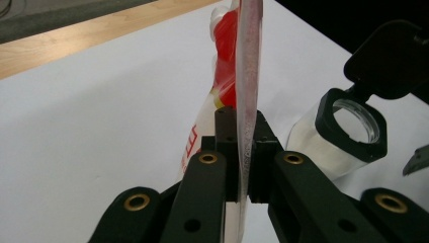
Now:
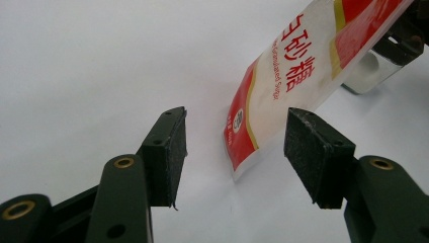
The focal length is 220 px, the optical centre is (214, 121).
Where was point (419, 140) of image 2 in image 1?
hidden
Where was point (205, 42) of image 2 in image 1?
[132, 155]
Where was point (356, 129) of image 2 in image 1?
hidden
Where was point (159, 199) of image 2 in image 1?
on the gripper
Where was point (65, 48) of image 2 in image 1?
out of view
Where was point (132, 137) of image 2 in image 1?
out of view
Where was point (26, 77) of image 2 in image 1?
out of view
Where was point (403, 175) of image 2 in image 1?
on the gripper
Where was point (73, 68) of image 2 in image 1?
out of view
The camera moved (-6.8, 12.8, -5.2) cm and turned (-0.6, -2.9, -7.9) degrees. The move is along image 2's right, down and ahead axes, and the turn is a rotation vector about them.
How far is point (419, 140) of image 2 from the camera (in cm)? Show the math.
Same point in image 1: hidden, so can't triangulate
Depth by eye ~ 32.0 cm
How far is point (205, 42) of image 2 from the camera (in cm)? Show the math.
Same point in image 1: (132, 155)
Lens distortion: small
With the camera's turn undone = (132, 155) rotated by (0.6, 2.9, 7.9) degrees = (141, 141)
Disparity in y = 141 - 42 = 99 px
Pixels from centre = 141 - 121 = 20 px
Depth = (focal length * move down - pixels from centre * move ahead) / disparity = (220 * 12.8 - 20 * (-5.2)) / 99 = (2816 - (-104)) / 99 = 2920 / 99 = 29.5 cm
